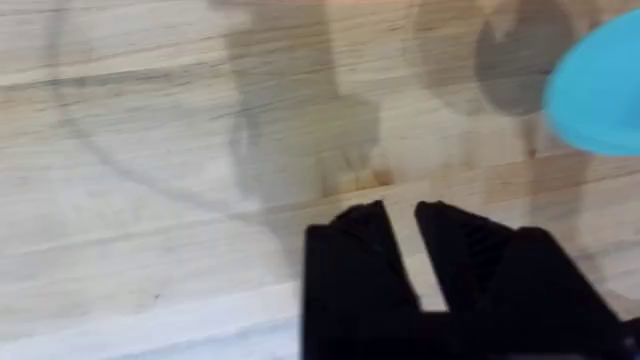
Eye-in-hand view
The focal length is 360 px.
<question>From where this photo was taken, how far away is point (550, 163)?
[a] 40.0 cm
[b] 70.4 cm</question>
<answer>a</answer>
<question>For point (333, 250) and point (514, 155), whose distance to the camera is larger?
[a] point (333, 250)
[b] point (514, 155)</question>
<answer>b</answer>
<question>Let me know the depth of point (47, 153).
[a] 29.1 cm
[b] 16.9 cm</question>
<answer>a</answer>
